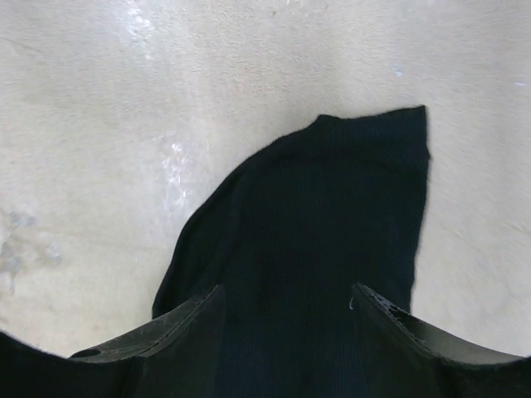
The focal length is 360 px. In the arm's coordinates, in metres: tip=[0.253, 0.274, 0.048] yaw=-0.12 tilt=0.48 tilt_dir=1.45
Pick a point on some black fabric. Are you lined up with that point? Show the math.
Black fabric: pixel (305, 227)
Spot straight below the gripper: (287, 253)
Error right in the picture: about 0.009 m
Error up in the picture: about 0.014 m
Picture right, in the arm's axes = (cos(yaw), sin(yaw)) = (cos(-0.12), sin(-0.12)) = (0.993, -0.120)
Picture up, in the arm's axes = (-sin(yaw), cos(yaw)) = (0.120, 0.993)
Move = error right * picture right + error up * picture up = 0.009 * (0.993, -0.120) + 0.014 * (0.120, 0.993) = (0.011, 0.013) m
Goal = tip + move = (0.253, 0.274) + (0.011, 0.013) = (0.264, 0.287) m
Length of the move = sqrt(0.011^2 + 0.013^2) = 0.017 m
Lined up (within 0.02 m)? 0.017 < 0.02, so yes
